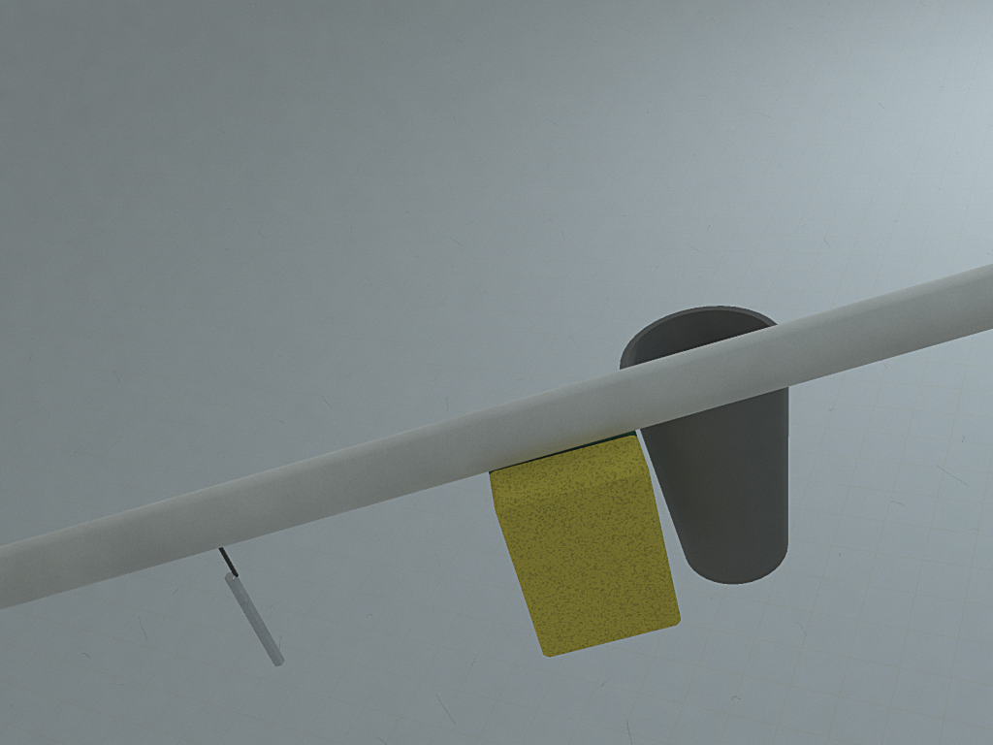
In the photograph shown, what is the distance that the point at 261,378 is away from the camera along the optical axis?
4.024 ft

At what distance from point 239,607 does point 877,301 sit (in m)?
0.692

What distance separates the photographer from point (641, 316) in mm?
1142

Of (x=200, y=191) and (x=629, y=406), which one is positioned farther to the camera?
(x=200, y=191)

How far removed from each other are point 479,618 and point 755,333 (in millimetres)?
524

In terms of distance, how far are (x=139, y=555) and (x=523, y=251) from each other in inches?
36.66

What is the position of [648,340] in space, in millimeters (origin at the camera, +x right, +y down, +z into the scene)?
(63, -13, 461)

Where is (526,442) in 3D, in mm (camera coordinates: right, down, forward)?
(11, 25, 404)

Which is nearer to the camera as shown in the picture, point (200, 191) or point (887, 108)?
point (887, 108)

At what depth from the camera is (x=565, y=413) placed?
0.403m

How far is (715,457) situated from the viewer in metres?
0.430

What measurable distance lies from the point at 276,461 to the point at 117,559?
0.697 meters

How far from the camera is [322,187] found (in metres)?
1.578

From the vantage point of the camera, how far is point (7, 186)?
1892mm

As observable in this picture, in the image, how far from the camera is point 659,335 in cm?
46.3

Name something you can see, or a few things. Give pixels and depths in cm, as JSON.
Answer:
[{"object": "cup", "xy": [720, 457], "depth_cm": 43.0}]

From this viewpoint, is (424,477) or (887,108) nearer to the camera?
(424,477)

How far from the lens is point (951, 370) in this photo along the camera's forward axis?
96.7 centimetres
